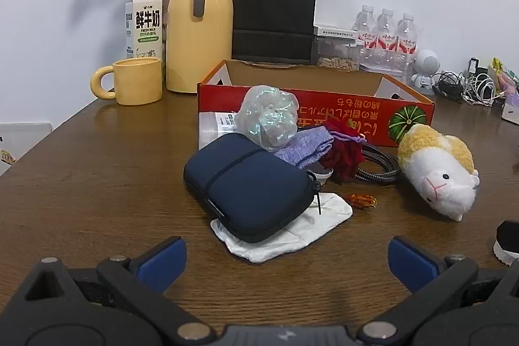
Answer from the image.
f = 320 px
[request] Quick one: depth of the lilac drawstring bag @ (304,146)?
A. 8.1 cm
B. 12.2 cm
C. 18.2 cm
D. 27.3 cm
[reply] D
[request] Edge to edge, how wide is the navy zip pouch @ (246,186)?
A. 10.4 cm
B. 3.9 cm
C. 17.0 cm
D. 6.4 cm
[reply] D
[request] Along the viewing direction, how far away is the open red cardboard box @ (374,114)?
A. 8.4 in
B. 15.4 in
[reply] B
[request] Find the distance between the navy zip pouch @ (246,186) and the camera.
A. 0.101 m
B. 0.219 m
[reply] B
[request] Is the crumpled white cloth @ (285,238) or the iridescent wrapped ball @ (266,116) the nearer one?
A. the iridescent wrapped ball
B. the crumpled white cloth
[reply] B
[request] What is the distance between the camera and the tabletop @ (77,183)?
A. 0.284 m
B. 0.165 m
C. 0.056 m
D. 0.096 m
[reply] A
